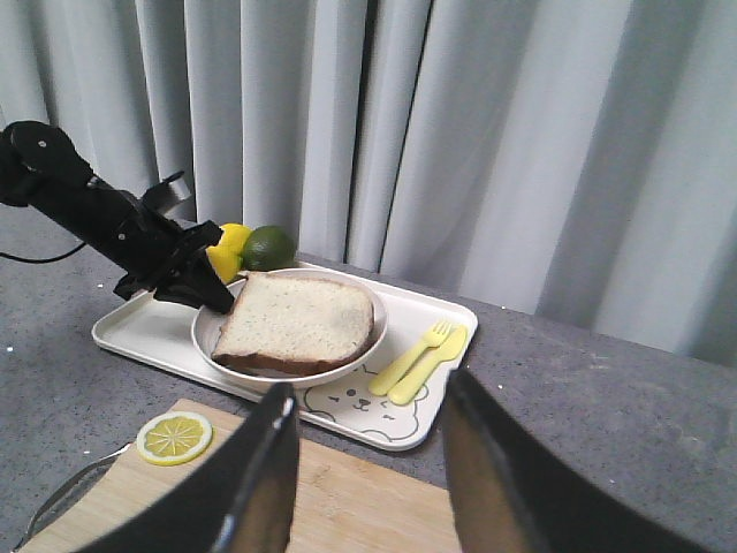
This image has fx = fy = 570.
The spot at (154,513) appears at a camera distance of 2.7 inches.
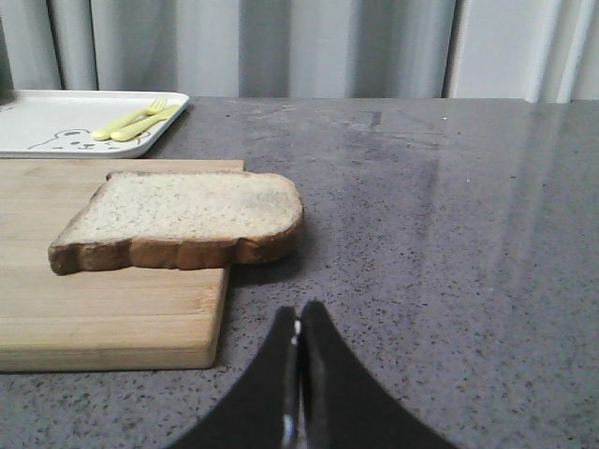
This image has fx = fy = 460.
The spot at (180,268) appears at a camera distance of 10.1 inches.
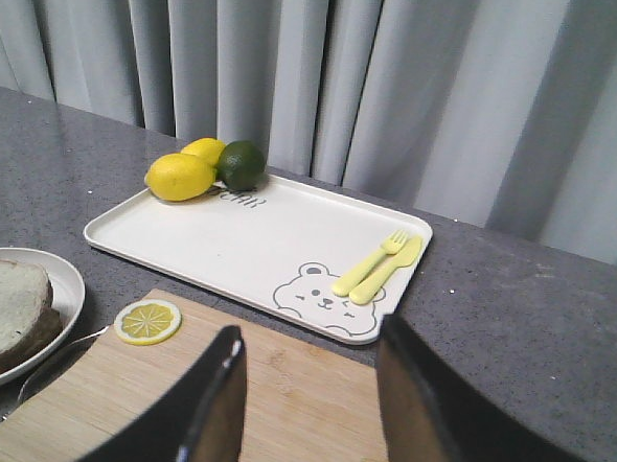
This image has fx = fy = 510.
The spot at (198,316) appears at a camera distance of 19.5 inches.
